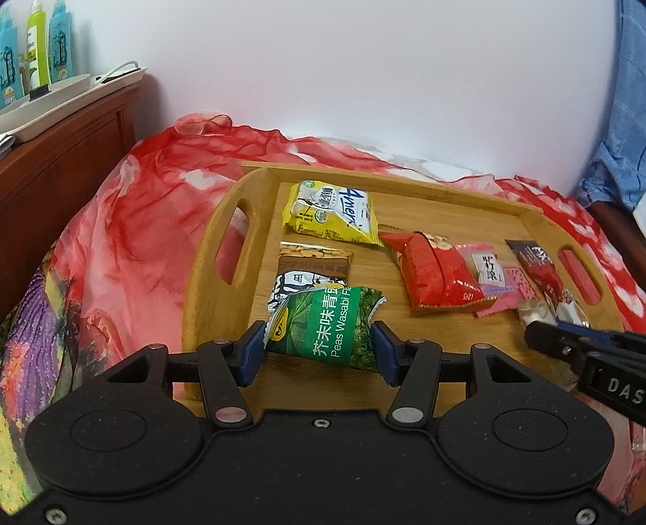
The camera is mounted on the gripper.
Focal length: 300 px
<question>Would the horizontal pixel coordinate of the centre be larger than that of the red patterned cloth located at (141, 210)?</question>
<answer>yes</answer>
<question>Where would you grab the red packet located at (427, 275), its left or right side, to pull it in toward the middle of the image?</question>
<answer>left</answer>
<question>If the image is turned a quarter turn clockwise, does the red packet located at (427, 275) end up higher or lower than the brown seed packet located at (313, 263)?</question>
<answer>lower</answer>
